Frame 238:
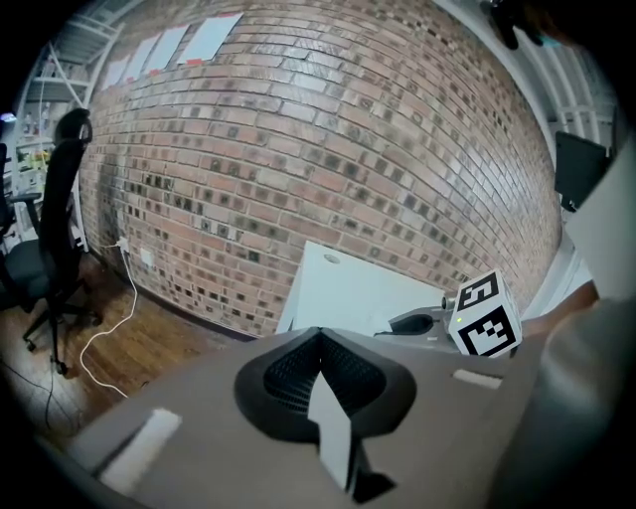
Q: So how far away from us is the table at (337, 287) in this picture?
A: 13.4 inches
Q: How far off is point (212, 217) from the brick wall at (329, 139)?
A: 20.0 inches
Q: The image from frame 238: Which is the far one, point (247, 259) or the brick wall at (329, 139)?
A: point (247, 259)
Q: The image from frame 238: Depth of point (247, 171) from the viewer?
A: 17.5 inches
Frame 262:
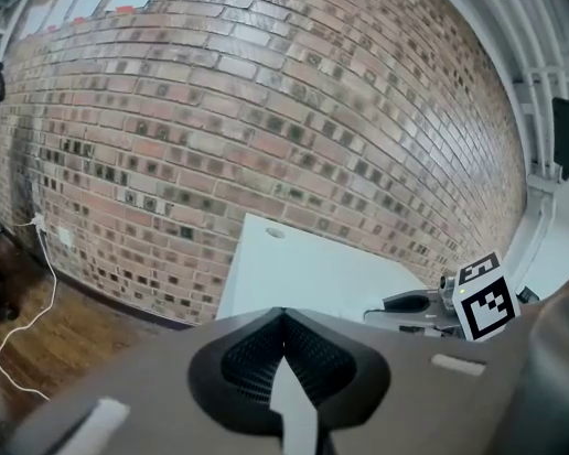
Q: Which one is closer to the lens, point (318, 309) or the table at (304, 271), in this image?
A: point (318, 309)
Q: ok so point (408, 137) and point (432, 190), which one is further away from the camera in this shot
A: point (432, 190)
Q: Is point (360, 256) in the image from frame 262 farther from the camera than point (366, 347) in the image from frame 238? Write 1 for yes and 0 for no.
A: 1
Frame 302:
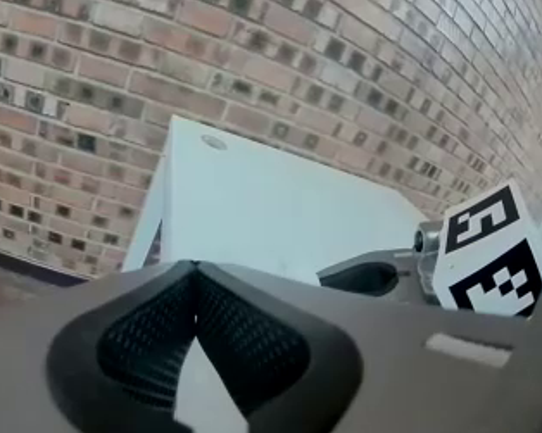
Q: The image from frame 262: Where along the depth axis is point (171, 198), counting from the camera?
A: 18.4 inches
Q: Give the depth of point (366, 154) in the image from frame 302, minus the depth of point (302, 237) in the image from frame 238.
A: 9.8 inches
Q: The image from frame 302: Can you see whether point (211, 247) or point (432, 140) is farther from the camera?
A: point (432, 140)
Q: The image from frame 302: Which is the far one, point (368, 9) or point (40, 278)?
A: point (40, 278)
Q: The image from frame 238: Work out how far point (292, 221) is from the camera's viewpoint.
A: 20.6 inches
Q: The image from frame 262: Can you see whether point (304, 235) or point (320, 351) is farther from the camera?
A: point (304, 235)
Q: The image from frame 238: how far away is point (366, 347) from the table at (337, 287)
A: 10.7 inches
